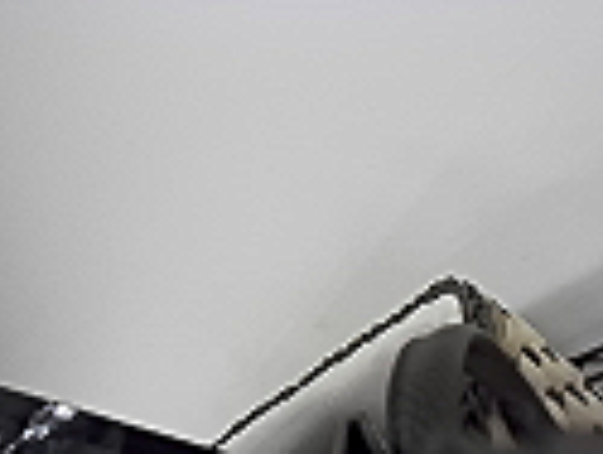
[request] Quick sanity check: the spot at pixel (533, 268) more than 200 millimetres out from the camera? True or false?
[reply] True
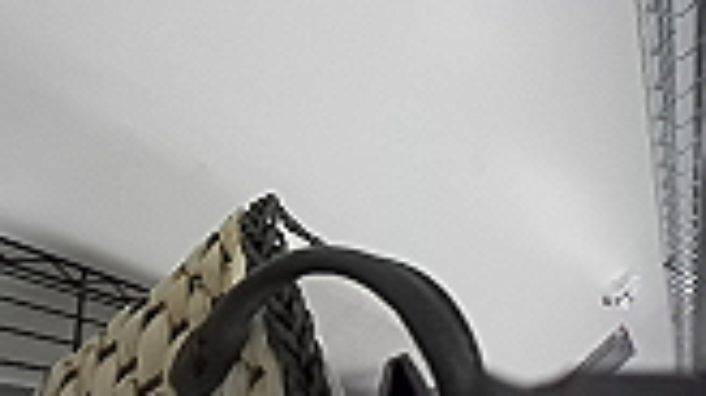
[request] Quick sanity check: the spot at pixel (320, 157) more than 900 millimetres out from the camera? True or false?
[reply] False
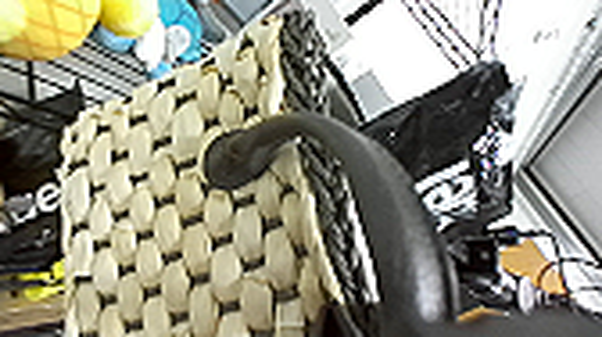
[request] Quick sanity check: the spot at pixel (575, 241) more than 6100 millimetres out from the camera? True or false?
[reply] False
